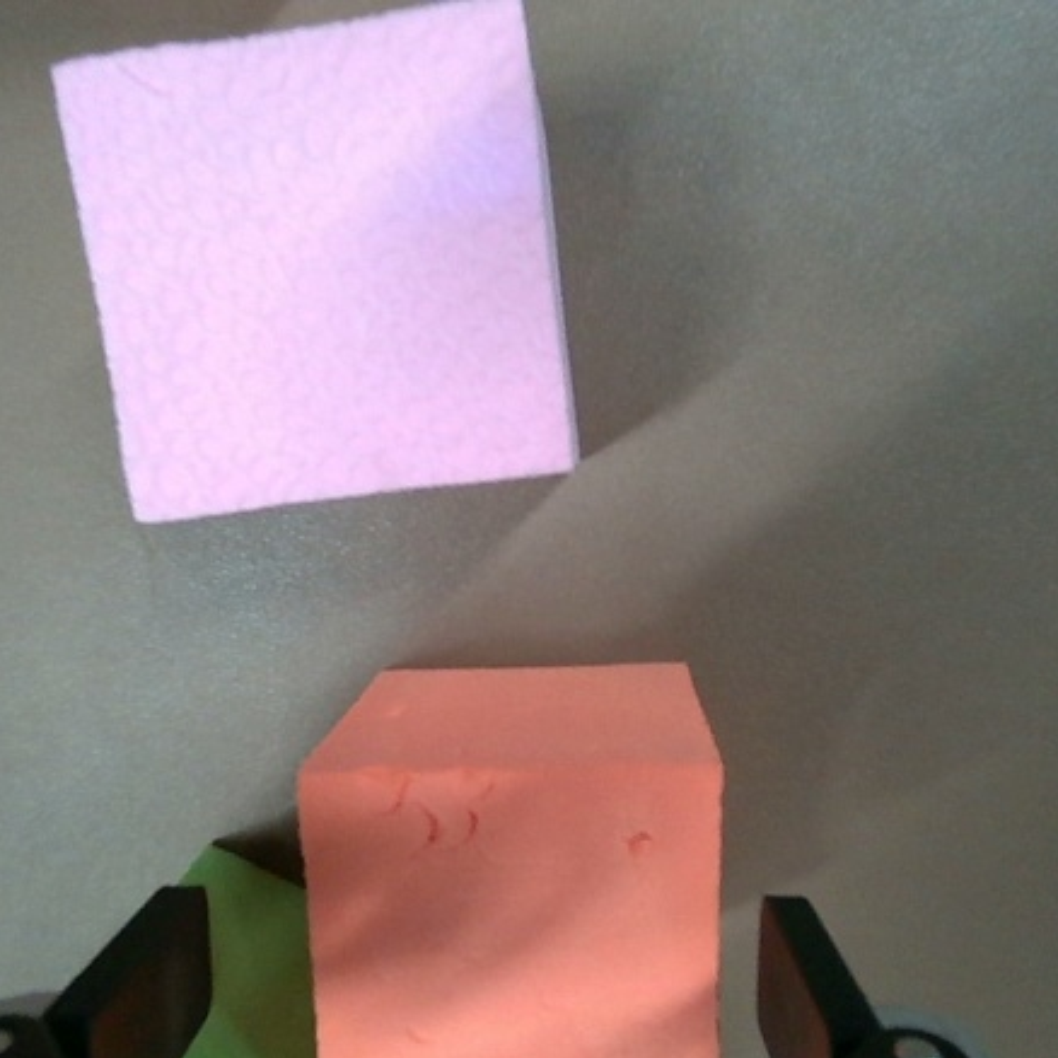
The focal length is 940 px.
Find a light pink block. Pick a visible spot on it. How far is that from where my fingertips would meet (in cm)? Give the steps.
Where the fingertips would meet: pixel (485, 944), depth ~ 16.4 cm
Light pink block: pixel (320, 218), depth ~ 11.9 cm
Forward = object depth - fingertip depth = 11.9 - 16.4 = -4.5 cm
Right of the fingertips ~ -1.8 cm
Down from the fingertips ~ -11.0 cm
Distance = sqrt(forward**2 + right**2 + down**2) = sqrt((-4.5)**2 + (-1.8)**2 + (-11.0)**2) = 12.0 cm
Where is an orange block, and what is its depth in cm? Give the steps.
Pixel: (513, 822)
Edges: (309, 903), (717, 896)
Apparent size = sqrt((717 - 309)**2 + (903 - 896)**2) = 408 px
Physical size ~ 6.0 cm
Depth = focal length * physical size / apparent size = 940 * 6.0 / 408 = 13.8 cm
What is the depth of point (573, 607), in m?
0.189
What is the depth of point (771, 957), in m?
0.142
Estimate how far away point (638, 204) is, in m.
0.175
